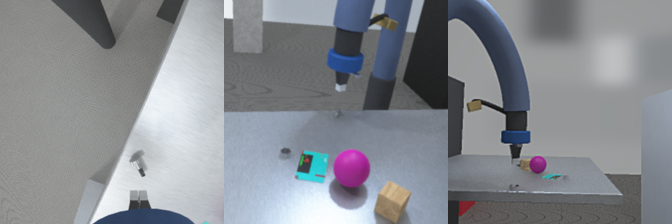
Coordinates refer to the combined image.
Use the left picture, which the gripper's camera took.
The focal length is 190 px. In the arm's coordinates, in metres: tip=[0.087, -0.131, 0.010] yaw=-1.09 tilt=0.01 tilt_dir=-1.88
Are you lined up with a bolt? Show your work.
Bolt: pixel (136, 162)
Spot straight below the gripper: (135, 164)
Offset right in the image ≈ 0.000 m
Offset up in the image ≈ 0.010 m
Image right, in the arm's axes = (cos(yaw), sin(yaw)) = (cos(-1.09), sin(-1.09)) = (0.462, -0.887)
Image up, in the arm's axes = (-sin(yaw), cos(yaw)) = (0.887, 0.462)
Move = offset right × image right + offset up × image up = 0.000 × (0.462, -0.887) + 0.010 × (0.887, 0.462) = (0.009, 0.005) m
Target = tip + move = (0.087, -0.131) + (0.009, 0.005) = (0.096, -0.126) m
Length of the move = √(0.009² + 0.005²) = 0.010 m
Lined up (within 0.02 m)? 0.010 < 0.02, so yes
